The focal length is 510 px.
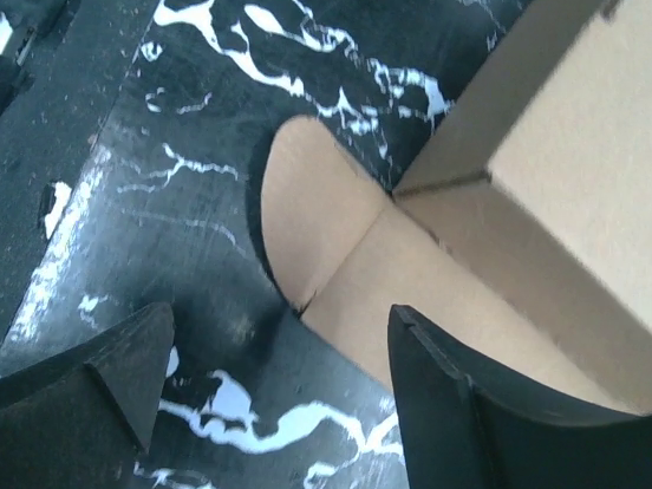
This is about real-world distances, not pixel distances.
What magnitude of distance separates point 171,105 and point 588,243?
14.1 cm

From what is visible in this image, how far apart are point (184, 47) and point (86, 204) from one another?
0.065 meters

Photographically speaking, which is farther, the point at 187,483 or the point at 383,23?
the point at 383,23

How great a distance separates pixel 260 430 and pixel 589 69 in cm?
15.9

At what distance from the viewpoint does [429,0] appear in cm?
20.8

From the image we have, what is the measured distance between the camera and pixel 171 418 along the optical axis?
0.177m

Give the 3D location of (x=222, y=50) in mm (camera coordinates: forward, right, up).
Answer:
(184, -38, 70)

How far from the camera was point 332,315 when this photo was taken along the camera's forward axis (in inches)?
7.63

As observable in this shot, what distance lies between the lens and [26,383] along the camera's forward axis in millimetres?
83

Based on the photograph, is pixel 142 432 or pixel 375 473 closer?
pixel 142 432

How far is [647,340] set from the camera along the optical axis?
0.161 m

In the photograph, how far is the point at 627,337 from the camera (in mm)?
169

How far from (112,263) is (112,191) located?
0.97 inches

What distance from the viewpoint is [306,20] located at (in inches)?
7.60

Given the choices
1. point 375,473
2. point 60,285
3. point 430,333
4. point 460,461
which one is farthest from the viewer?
point 375,473

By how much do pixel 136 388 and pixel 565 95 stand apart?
0.137 m

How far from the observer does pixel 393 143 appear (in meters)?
0.202

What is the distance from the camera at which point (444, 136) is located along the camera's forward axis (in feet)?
0.621

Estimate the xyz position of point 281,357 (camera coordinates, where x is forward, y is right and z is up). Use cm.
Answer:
(18.9, -1.7, -4.2)

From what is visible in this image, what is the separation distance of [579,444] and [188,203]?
0.153 m

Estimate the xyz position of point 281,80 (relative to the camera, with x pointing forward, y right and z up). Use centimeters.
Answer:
(19.0, -1.7, 6.0)

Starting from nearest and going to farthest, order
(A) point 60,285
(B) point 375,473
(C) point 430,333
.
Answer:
1. (C) point 430,333
2. (A) point 60,285
3. (B) point 375,473
